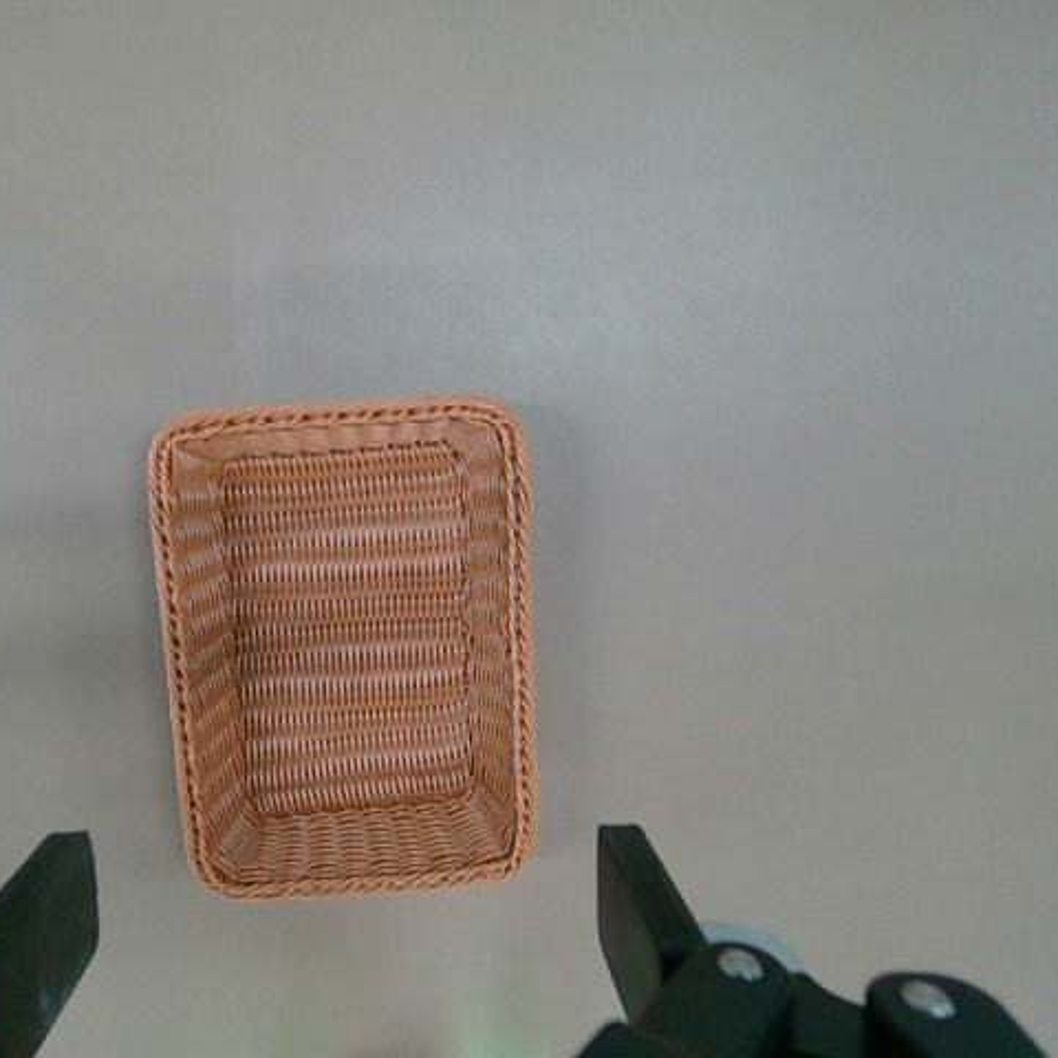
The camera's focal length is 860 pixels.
The camera is separated from the basket located at (342, 541) by 24 inches.
